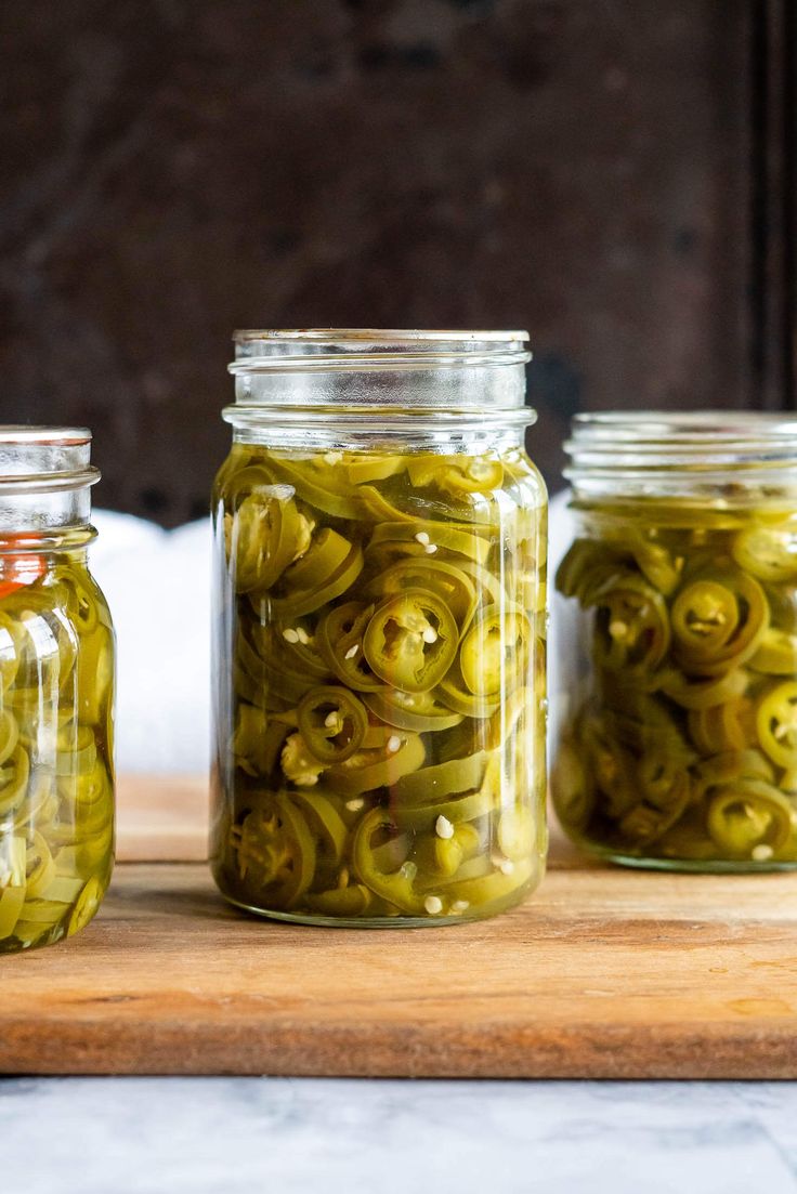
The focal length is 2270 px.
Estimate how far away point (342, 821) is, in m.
0.66
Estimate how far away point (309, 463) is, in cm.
66.2
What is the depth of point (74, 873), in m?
0.65
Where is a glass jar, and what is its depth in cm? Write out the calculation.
Position in the image: (378, 630)
Edges: (378, 335), (378, 922)
Span in pixels = 922 - 335 = 587 px
Actual span ≈ 17.2 cm
Distance from the camera = focal length × actual span / span in pixels = 2270 × 17.2 / 587 = 66.5 cm
